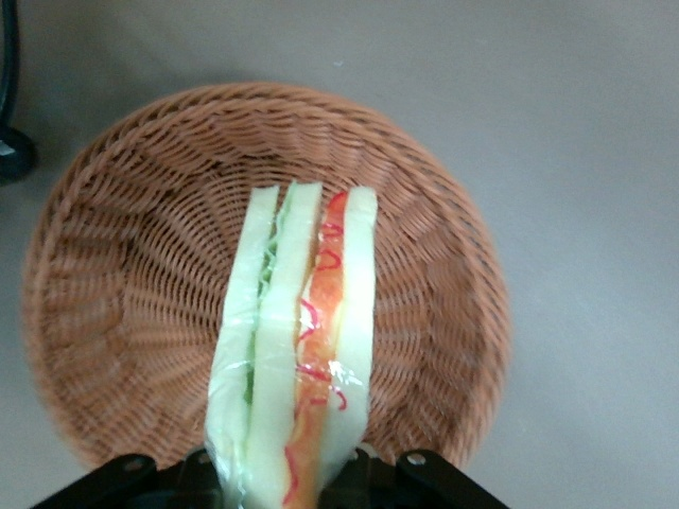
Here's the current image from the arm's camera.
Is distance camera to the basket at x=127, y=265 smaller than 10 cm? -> No
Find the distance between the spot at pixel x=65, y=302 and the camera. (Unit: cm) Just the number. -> 25.2
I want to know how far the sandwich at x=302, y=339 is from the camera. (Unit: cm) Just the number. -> 10.8
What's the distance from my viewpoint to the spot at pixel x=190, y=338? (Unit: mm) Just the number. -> 289
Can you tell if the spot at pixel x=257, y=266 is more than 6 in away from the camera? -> No
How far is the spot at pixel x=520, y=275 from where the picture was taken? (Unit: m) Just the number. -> 0.286
